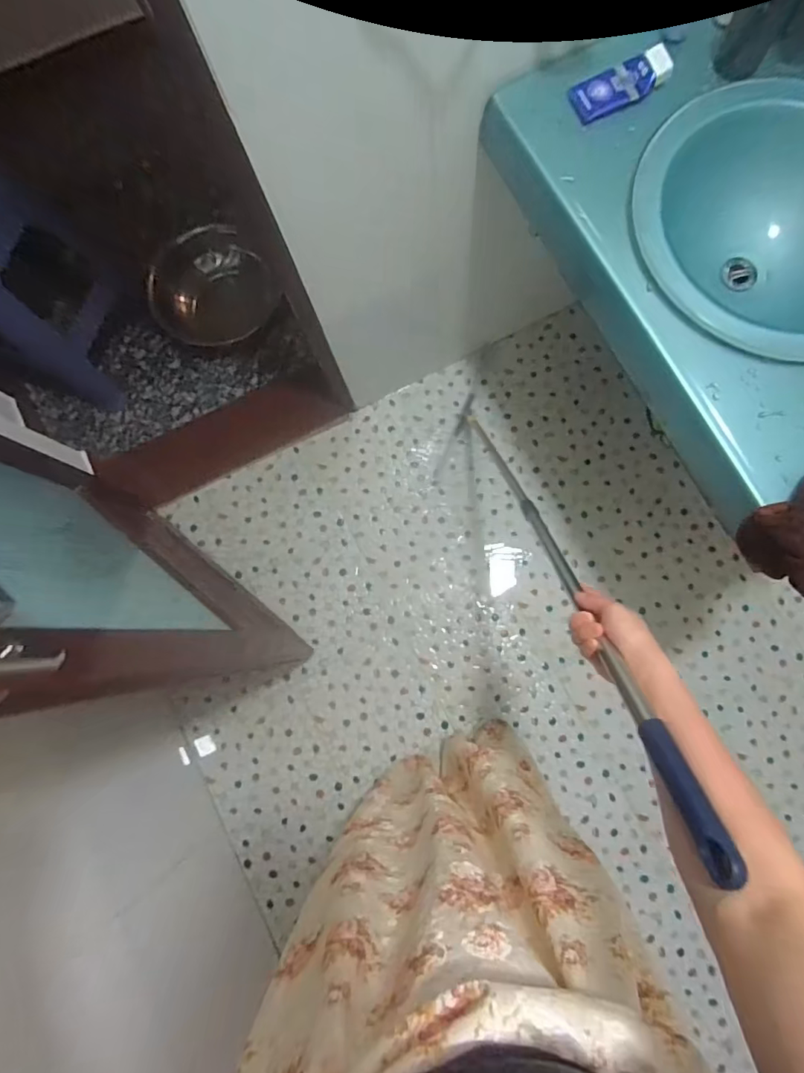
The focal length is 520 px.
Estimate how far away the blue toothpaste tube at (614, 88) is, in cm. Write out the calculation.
Opposite edges: (573, 110), (672, 60)
Physical size: about 16.1 cm
Size in pixels = sqrt((672 - 573)^2 + (110 - 60)^2) = 111 px
Distance from the camera = focal length * physical size / size in pixels = 520 * 16.1 / 111 = 75.4 cm
